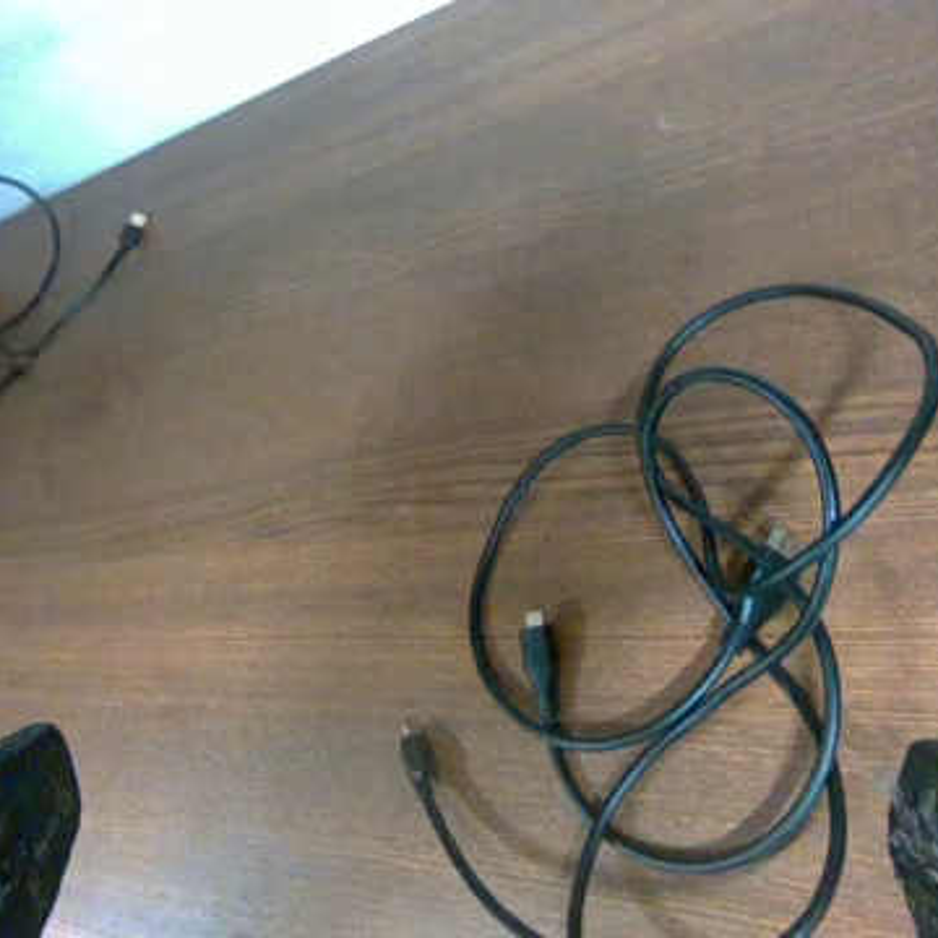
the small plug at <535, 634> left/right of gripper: right
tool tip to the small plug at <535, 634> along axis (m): 0.238
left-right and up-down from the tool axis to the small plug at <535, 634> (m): right 0.018, down 0.152
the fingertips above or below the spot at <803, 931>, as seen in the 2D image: above
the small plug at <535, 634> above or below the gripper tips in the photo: above
